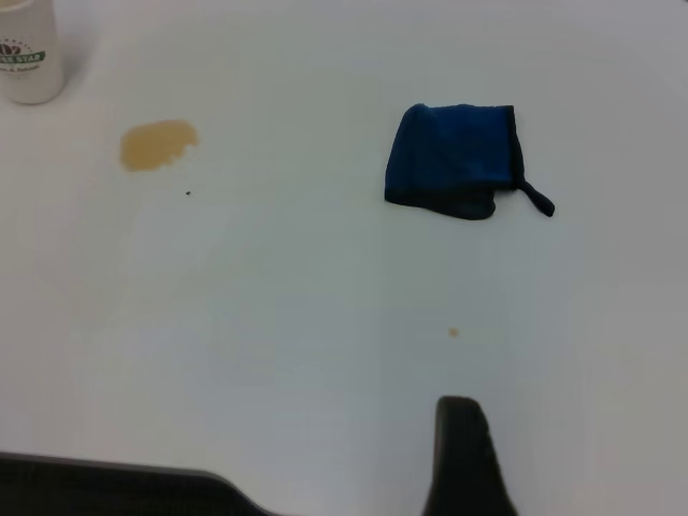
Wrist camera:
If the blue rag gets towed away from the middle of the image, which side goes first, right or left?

right

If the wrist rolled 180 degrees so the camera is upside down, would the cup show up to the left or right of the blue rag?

right

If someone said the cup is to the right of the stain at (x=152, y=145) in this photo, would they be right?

no

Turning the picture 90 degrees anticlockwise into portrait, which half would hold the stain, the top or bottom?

bottom

